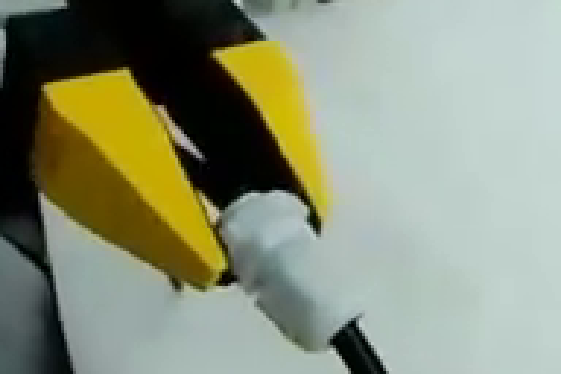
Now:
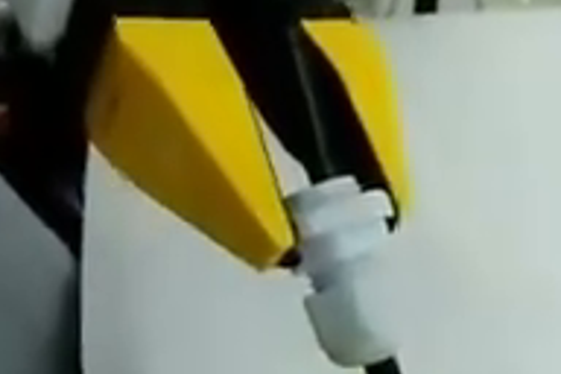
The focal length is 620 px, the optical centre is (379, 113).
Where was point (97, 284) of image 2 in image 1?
[72, 296]
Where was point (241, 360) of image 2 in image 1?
[223, 347]
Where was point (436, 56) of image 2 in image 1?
[345, 41]
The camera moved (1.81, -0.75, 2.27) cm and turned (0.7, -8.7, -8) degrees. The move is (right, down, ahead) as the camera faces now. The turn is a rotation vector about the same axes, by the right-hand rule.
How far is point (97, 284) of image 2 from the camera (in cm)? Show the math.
Match in image 1: (72, 296)
Lens distortion: too large to triangulate
Depth ~ 33.0 cm
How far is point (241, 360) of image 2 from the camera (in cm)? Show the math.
Match in image 1: (223, 347)
Lens distortion: too large to triangulate
Depth ~ 30.1 cm
